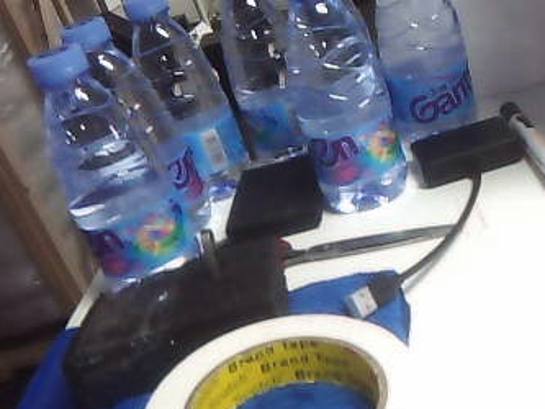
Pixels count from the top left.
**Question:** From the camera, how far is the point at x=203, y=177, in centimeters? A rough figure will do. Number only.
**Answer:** 65

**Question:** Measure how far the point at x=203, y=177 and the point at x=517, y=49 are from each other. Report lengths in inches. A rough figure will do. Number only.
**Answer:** 12

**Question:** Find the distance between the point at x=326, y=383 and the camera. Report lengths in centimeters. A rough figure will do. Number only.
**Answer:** 35

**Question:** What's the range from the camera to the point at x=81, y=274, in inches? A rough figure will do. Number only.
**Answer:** 89

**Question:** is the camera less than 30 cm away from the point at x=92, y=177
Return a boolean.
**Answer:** false

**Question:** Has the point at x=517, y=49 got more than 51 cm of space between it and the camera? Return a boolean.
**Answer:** true

